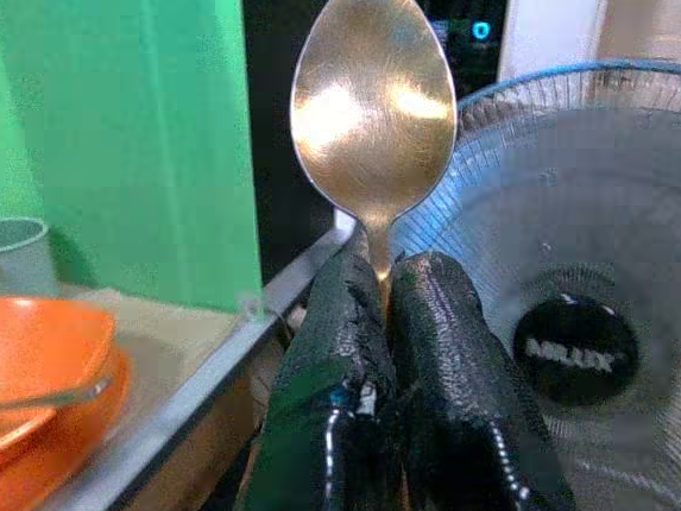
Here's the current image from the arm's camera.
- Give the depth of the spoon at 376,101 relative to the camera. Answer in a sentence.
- The depth of the spoon at 376,101 is 11.5 centimetres.
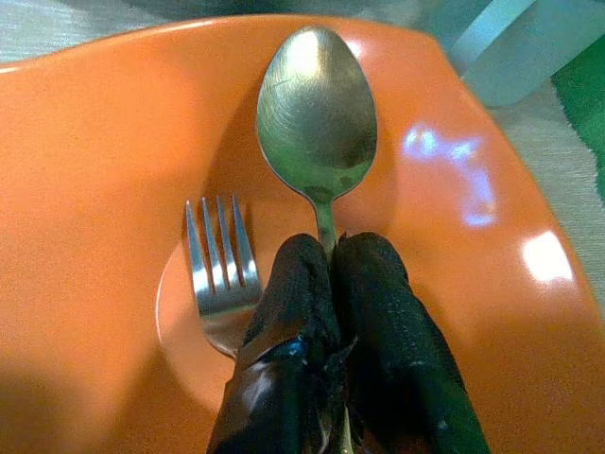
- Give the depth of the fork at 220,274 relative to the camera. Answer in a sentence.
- The depth of the fork at 220,274 is 14.6 centimetres.
